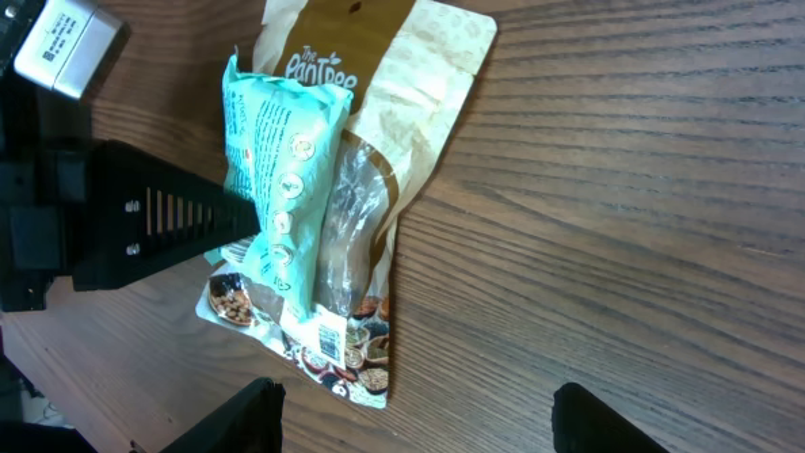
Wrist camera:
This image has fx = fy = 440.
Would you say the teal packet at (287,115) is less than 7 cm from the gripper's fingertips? Nope
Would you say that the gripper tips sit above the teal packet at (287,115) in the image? Nope
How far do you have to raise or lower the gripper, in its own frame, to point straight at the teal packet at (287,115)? Up 3.9 cm
